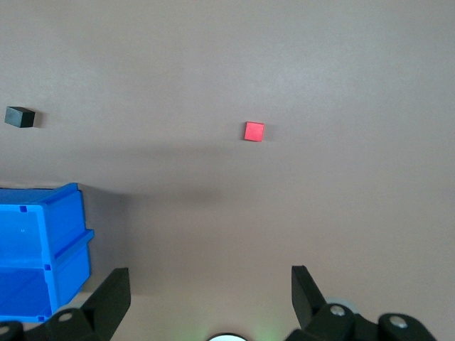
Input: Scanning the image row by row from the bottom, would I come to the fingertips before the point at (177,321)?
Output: no
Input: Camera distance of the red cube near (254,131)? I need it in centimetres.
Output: 55.2
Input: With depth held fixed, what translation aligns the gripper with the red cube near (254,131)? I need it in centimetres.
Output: right 6.4 and up 9.4
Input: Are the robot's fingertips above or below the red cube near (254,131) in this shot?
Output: below
